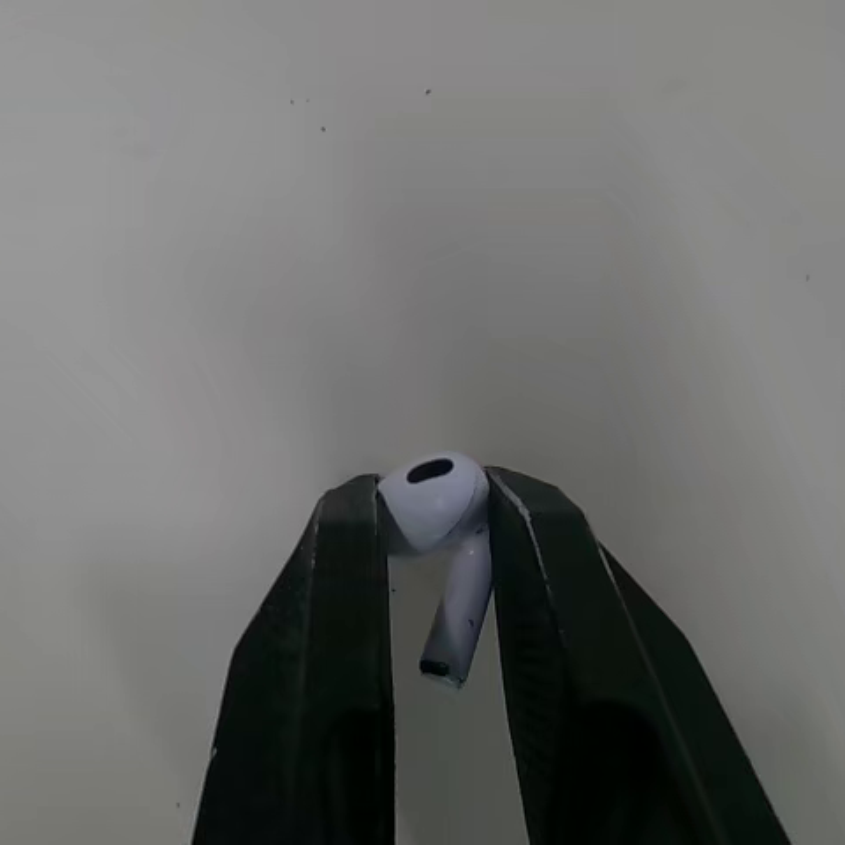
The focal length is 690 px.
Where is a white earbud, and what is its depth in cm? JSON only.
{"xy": [435, 497], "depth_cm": 8.9}
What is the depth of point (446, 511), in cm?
8.9
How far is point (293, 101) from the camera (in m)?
0.104
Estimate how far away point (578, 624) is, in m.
0.064
